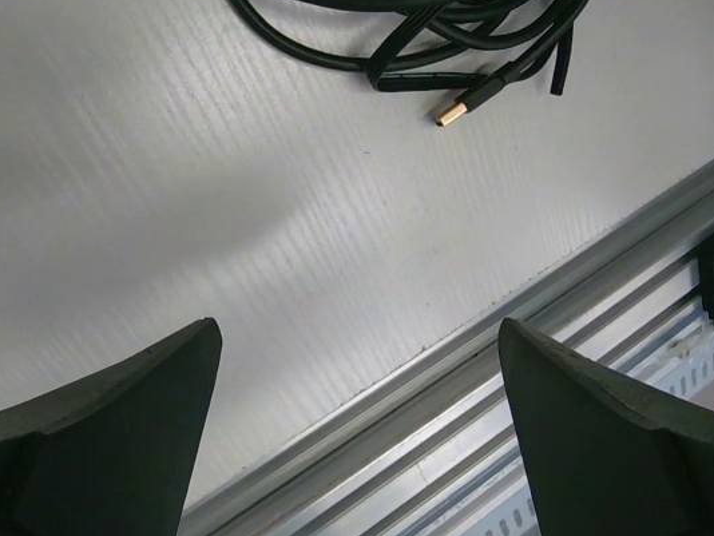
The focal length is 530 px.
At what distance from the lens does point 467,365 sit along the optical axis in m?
0.285

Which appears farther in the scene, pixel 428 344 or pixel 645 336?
pixel 645 336

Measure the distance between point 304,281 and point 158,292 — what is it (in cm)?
5.9

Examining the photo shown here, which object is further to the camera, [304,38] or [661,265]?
[661,265]

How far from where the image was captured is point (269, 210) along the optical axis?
211 millimetres

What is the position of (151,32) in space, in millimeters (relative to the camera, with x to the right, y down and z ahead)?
(-70, -80, 177)

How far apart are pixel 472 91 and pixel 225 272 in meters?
0.129

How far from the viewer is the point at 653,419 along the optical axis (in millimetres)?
77

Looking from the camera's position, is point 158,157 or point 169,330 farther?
point 169,330

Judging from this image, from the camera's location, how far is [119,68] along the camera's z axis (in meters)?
0.176

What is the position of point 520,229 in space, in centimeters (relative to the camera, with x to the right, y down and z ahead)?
(8.2, -1.9, 26.7)

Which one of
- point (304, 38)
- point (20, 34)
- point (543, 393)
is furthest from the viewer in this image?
point (304, 38)

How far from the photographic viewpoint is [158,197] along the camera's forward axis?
193mm

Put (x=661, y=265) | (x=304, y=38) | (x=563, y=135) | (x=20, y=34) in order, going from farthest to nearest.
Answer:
(x=661, y=265), (x=563, y=135), (x=304, y=38), (x=20, y=34)

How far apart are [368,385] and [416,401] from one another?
0.035 m

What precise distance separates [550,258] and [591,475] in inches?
8.16

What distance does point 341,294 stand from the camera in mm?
236

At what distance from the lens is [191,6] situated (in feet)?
0.587

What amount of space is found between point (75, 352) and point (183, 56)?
0.117 m

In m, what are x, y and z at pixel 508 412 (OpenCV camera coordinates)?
(0.086, 0.084, 0.300)

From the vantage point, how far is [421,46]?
216 millimetres

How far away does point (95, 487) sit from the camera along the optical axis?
8.1 cm
